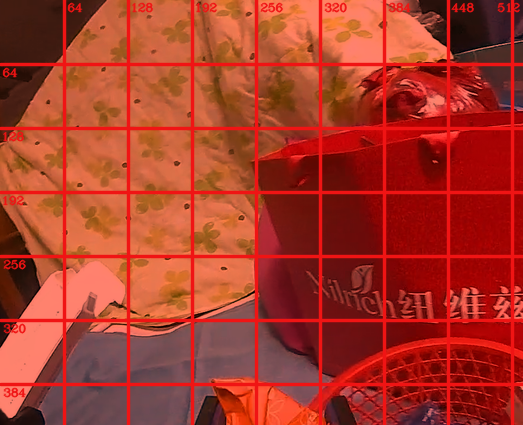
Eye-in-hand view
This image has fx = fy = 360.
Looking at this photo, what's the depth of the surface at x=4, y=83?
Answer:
3082mm
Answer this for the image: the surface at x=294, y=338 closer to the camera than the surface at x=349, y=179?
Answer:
no
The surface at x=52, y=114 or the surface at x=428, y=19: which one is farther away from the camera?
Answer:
the surface at x=52, y=114
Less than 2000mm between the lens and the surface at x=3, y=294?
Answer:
yes
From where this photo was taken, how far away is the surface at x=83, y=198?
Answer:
1142mm
